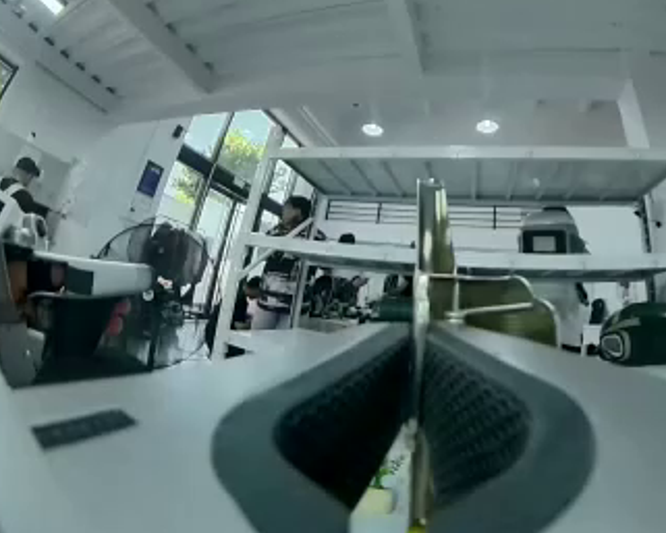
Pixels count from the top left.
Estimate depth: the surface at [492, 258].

Roughly 98.6cm from the viewpoint.

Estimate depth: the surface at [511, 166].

Roughly 113.3cm from the viewpoint.

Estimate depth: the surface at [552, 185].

Roughly 124.0cm from the viewpoint.

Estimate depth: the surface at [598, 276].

Roughly 122.7cm from the viewpoint.

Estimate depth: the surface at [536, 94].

Roughly 149.9cm from the viewpoint.

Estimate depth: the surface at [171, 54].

Roughly 208.7cm from the viewpoint.

